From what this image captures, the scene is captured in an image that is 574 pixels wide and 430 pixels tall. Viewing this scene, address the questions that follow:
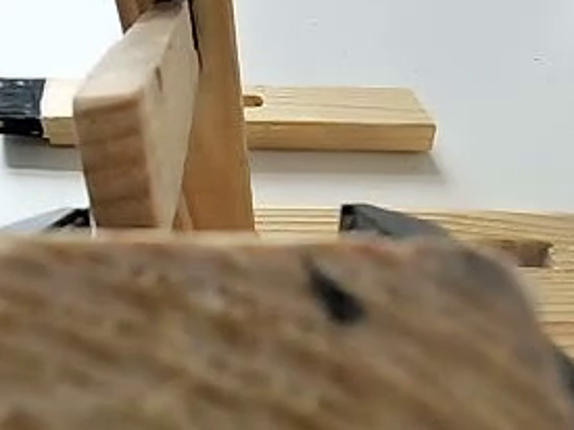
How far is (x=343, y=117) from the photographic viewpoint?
340 millimetres

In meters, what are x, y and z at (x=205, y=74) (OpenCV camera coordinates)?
(-0.019, -0.033, 0.144)

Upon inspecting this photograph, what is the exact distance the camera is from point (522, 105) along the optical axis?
1.304 ft

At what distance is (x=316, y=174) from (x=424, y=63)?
125mm

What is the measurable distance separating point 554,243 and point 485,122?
123 mm

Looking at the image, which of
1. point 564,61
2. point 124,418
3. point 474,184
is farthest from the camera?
point 564,61

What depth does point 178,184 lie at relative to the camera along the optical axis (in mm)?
110

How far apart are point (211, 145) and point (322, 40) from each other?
0.907 feet

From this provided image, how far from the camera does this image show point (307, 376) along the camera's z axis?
0.057 metres

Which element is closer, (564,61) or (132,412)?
(132,412)

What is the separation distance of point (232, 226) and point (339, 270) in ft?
0.321

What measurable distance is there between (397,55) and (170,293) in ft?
1.233

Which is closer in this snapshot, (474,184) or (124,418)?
(124,418)

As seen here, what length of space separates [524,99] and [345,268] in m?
0.373

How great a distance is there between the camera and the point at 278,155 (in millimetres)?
345

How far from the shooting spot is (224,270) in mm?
62

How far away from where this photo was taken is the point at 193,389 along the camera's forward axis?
0.054 meters

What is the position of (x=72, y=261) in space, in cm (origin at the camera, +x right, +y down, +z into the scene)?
(-2.1, 0.5, 6.1)

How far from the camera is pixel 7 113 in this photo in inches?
12.20

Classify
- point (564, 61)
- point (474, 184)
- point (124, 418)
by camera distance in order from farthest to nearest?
point (564, 61)
point (474, 184)
point (124, 418)

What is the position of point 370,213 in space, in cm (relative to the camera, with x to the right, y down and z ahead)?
(1.5, 0.0, 12.1)

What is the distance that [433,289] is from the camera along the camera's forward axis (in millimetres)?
65
